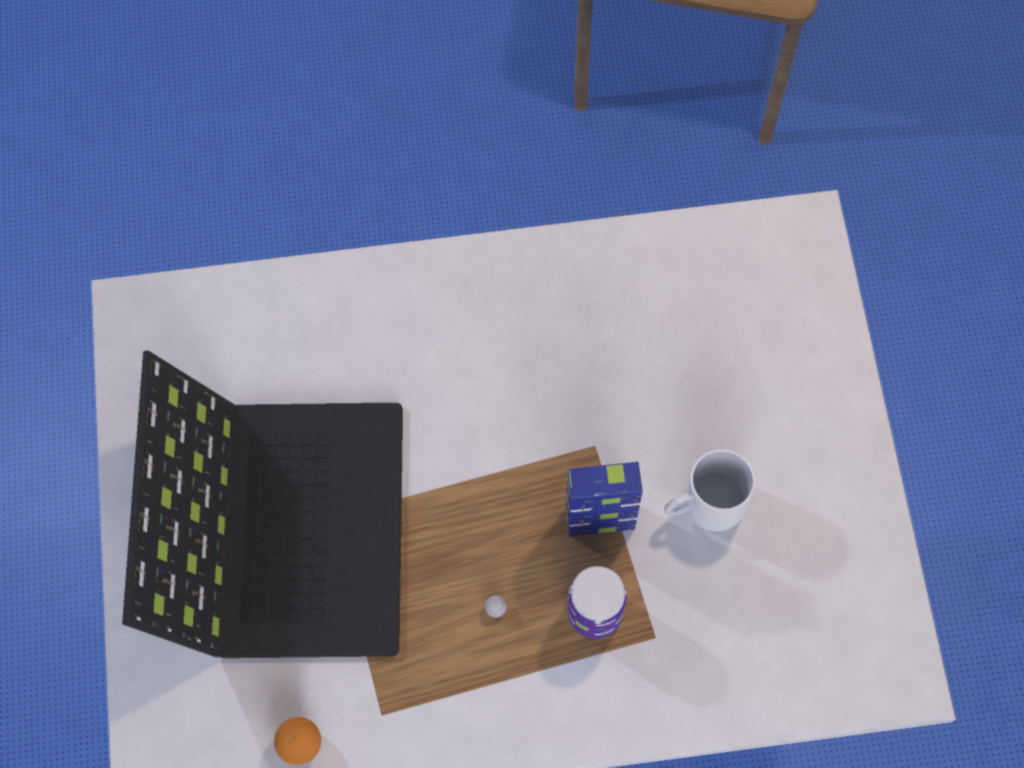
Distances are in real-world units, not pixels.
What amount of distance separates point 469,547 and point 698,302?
19.03 inches

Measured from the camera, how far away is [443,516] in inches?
87.32

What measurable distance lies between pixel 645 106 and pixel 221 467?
4.805ft

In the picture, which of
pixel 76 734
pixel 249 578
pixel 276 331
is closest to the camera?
pixel 249 578

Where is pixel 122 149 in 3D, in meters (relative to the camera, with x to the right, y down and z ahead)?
(-0.790, -0.476, 3.306)

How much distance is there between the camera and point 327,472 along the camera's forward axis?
7.317 feet

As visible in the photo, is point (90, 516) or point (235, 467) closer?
point (235, 467)

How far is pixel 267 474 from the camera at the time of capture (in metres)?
2.23

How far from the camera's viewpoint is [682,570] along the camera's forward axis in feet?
7.17

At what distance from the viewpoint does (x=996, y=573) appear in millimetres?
2966

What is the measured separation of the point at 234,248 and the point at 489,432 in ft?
3.75

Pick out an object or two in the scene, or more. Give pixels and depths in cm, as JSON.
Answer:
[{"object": "mug", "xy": [716, 491], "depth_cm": 222.1}, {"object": "ball", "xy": [495, 606], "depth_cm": 214.3}]

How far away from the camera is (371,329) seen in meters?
2.32

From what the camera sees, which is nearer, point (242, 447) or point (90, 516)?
point (242, 447)

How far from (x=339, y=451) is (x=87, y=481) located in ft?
3.25

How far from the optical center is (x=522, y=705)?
6.973 feet

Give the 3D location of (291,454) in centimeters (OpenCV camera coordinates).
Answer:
(-30.3, 9.7, 223.9)

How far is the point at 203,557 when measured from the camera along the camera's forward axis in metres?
2.13
